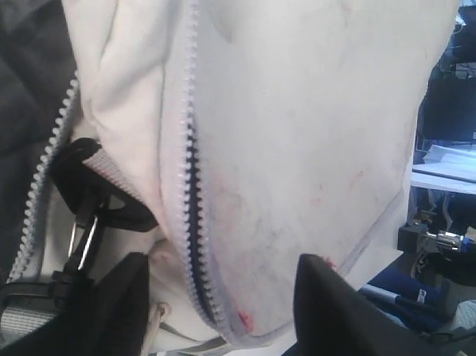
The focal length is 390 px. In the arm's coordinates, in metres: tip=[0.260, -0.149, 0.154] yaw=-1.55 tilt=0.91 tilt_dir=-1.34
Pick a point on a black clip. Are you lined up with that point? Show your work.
Black clip: at (104, 187)
Where the gripper would land if lowered vertically: (189, 263)
Error right in the image ≈ -0.011 m
Error up in the image ≈ 0.023 m
Image right, in the arm's axes = (cos(yaw), sin(yaw)) = (cos(-1.55), sin(-1.55)) = (0.021, -1.000)
Image up, in the arm's axes = (-sin(yaw), cos(yaw)) = (1.000, 0.021)
Move = error right × image right + error up × image up = -0.011 × (0.021, -1.000) + 0.023 × (1.000, 0.021) = (0.023, 0.011) m
New position = tip + move = (0.260, -0.149) + (0.023, 0.011) = (0.283, -0.138) m
Length of the move = √(0.023² + 0.011²) = 0.025 m
Lined up (within 0.02 m)? 0.025 ≥ 0.02, so no
